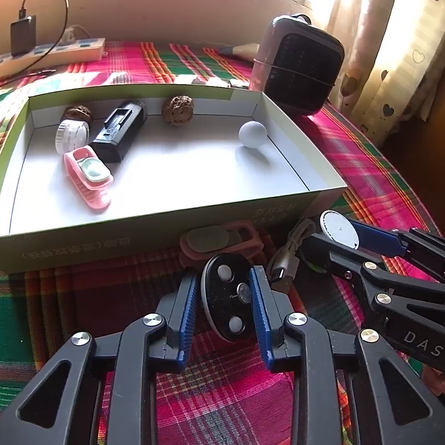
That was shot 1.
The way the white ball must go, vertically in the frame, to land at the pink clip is down.
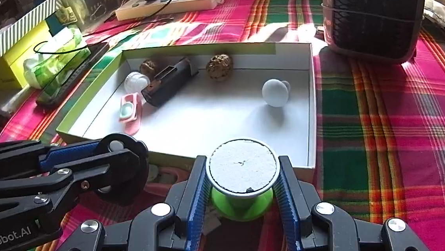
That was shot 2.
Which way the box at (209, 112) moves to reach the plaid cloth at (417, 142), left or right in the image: right.
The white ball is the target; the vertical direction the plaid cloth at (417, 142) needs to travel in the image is up.
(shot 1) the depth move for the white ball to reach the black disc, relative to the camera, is closer
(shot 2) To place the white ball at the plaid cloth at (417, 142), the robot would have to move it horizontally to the right in the image.
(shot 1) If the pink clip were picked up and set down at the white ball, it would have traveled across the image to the right.
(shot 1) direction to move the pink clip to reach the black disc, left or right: right
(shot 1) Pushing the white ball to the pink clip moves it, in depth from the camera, closer
